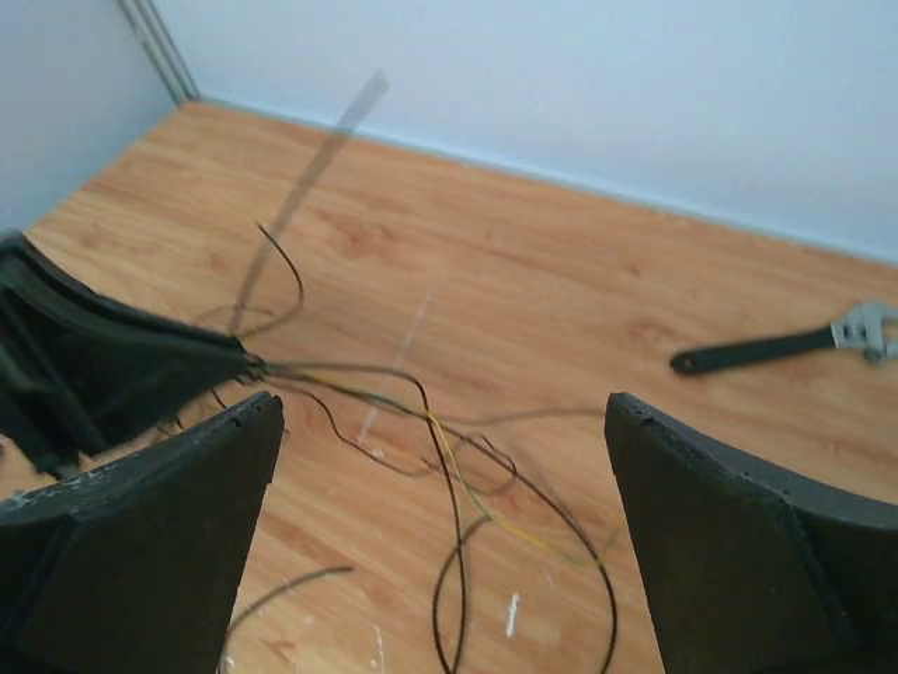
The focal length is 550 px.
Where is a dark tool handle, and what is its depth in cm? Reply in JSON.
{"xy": [696, 361], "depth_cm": 44.5}
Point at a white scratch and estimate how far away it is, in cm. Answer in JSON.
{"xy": [512, 607], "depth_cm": 36.3}
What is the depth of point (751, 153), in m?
0.487
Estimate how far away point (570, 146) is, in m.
0.578
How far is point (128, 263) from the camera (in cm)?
62.0
